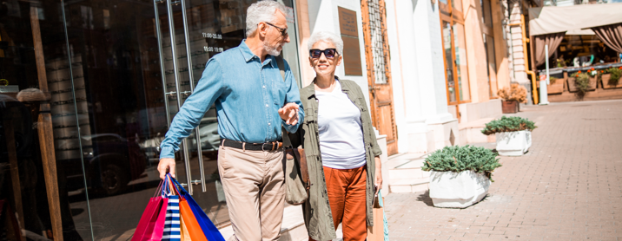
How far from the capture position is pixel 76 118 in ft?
12.9

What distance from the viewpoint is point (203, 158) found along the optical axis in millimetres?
5156

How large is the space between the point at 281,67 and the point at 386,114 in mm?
6058

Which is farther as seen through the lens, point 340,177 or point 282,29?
point 340,177

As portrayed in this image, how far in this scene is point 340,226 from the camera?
496 cm

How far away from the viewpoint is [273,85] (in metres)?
2.63

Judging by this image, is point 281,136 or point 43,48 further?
point 43,48

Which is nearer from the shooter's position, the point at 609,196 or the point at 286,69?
the point at 286,69

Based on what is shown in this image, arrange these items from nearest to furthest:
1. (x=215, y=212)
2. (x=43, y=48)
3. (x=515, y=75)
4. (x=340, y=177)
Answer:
(x=340, y=177) < (x=43, y=48) < (x=215, y=212) < (x=515, y=75)

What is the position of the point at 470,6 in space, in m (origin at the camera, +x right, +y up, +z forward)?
(5.24, 3.75, 14.68)

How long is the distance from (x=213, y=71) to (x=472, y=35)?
13.9m

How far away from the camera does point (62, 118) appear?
14.4 feet

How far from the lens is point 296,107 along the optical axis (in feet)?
8.15

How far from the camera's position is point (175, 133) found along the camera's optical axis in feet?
7.72

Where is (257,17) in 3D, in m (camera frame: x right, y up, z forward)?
(-0.31, 0.59, 2.58)

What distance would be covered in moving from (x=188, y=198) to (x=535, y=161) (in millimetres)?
7620

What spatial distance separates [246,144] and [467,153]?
12.3 ft

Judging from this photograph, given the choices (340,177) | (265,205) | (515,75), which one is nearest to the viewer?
(265,205)

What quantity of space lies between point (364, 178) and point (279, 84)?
1065 mm

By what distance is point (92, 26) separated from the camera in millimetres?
5660

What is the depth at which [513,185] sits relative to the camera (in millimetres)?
6488

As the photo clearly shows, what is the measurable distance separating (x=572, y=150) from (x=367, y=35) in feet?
16.0

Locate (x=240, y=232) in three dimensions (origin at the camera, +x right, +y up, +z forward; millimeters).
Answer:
(-394, -626, 2484)
